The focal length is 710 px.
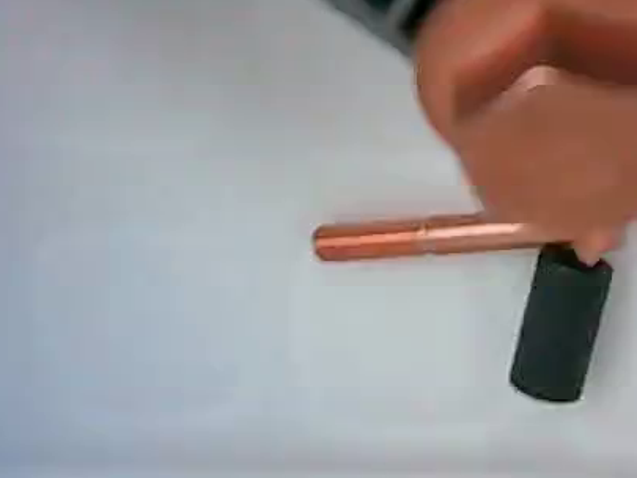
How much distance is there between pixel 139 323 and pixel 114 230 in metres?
0.04

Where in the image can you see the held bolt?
[574, 95]

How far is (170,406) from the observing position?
12.65 inches

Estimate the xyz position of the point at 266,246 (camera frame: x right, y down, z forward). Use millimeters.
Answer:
(-24, 3, 341)

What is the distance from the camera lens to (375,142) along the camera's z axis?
35.7cm

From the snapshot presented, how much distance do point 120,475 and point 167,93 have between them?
17.5 cm

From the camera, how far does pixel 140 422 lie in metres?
0.32

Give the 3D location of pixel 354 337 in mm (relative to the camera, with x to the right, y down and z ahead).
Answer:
(17, 46, 336)

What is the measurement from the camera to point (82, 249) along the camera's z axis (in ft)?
1.09

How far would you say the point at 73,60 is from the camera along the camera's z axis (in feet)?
1.14

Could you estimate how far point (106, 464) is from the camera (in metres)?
0.31

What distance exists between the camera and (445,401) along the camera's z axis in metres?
0.34

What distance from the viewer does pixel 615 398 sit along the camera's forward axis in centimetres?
33.9

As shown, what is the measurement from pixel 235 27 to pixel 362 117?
0.255 feet

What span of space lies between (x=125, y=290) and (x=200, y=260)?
0.116 feet
